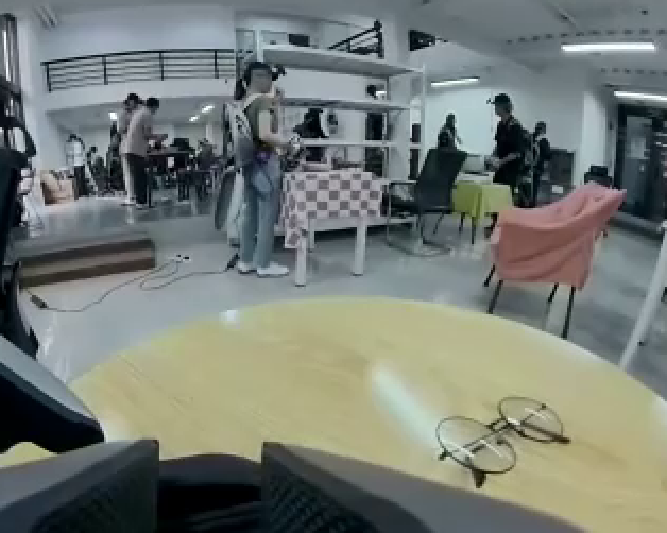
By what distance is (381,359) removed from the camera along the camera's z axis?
1.008 ft

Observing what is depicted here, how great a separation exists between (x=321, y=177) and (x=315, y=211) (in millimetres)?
225

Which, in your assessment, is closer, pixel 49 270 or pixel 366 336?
pixel 366 336

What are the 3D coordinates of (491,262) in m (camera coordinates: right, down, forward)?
(1.547, -0.052, 3.246)

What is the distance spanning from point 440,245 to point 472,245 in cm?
40.7

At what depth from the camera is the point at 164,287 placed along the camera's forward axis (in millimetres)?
2179

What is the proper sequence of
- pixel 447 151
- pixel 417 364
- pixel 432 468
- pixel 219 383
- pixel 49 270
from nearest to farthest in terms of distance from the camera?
pixel 432 468 → pixel 219 383 → pixel 417 364 → pixel 49 270 → pixel 447 151

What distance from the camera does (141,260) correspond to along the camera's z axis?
2515 mm

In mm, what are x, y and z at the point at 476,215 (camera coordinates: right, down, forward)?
(1553, -543, 3598)

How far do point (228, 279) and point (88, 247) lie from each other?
1496 mm

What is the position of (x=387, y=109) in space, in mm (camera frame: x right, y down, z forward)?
(690, -1779, 3699)

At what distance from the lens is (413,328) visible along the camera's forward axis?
14.48 inches

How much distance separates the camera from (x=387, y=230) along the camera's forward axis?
378.7 centimetres

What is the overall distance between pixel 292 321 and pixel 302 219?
70.35 inches

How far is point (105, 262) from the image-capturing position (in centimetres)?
237.4

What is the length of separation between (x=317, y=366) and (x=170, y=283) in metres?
2.320

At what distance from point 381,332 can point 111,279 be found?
8.885 ft

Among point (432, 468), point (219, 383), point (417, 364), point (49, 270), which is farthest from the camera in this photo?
point (49, 270)

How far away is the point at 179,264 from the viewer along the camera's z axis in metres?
2.642

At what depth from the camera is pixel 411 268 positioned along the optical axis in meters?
2.890

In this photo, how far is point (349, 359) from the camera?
301mm

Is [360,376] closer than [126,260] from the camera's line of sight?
Yes

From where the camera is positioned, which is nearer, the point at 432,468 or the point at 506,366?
the point at 432,468
